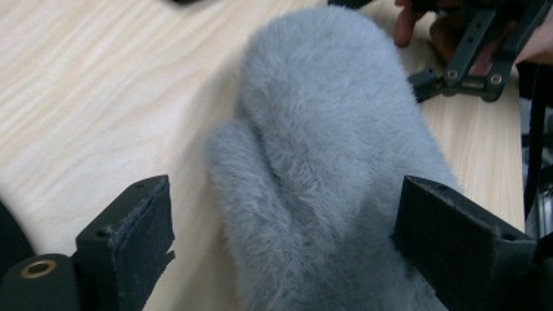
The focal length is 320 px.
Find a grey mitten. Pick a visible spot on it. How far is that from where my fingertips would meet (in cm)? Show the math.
Where the fingertips would meet: at (284, 196), depth ≈ 11.4 cm
Grey mitten: at (320, 146), depth ≈ 13.3 cm
Ahead = object depth − fingertip depth = 13.3 − 11.4 = 1.9 cm
Right of the fingertips ≈ 1.7 cm
Down from the fingertips ≈ -1.9 cm
Distance = √(ahead² + right² + down²) = √(1.9² + 1.7² + (-1.9)²) = 3.2 cm
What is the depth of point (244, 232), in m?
0.130
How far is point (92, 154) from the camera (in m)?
0.157
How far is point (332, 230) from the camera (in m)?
0.121
